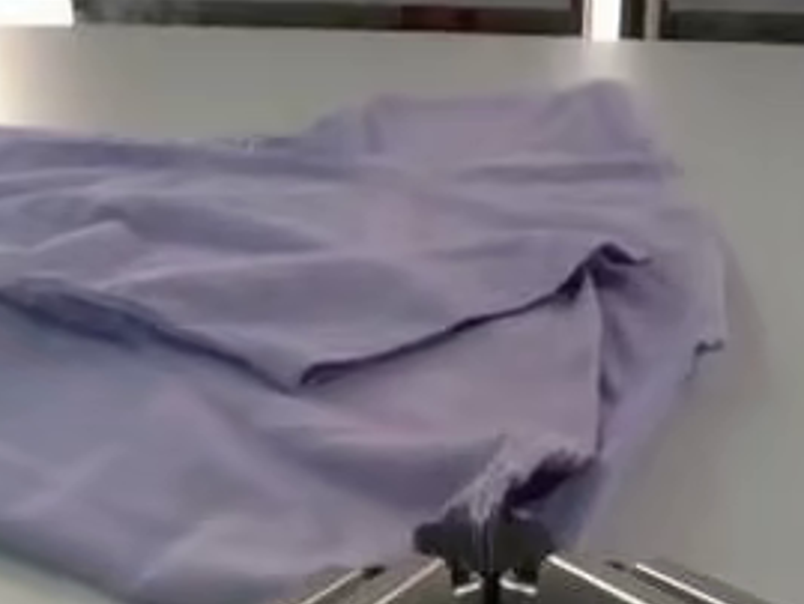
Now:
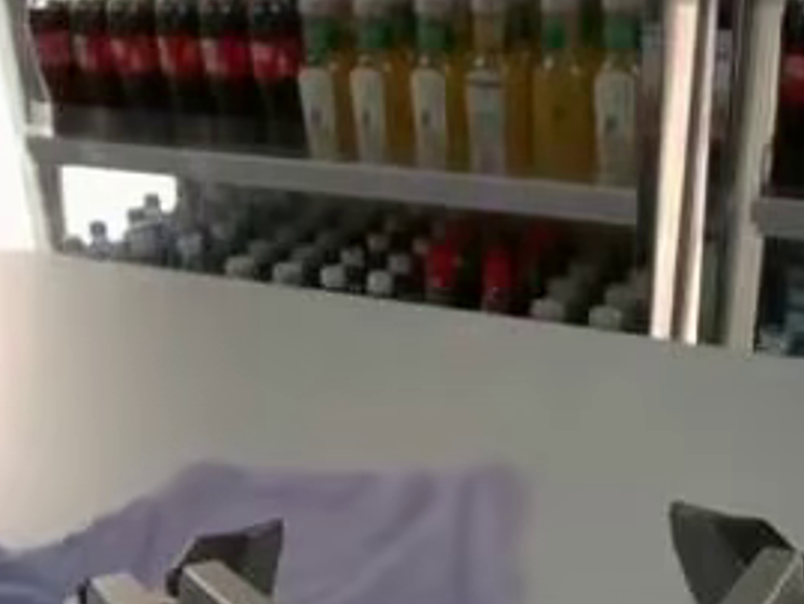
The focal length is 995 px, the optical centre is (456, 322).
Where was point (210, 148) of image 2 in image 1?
out of view
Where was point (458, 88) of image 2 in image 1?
out of view
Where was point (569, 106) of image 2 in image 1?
out of view
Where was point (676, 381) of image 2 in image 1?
[676, 62]
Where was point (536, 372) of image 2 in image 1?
[562, 64]
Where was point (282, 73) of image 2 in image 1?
out of view
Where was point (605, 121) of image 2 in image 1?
out of view
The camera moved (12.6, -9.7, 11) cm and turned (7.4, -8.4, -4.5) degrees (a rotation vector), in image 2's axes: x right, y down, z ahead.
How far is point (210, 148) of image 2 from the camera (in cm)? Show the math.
Same point in image 1: out of view, so can't triangulate
Depth ≈ 126.3 cm
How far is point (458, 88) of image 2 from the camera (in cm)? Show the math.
Same point in image 1: out of view, so can't triangulate
Depth ≈ 110.3 cm
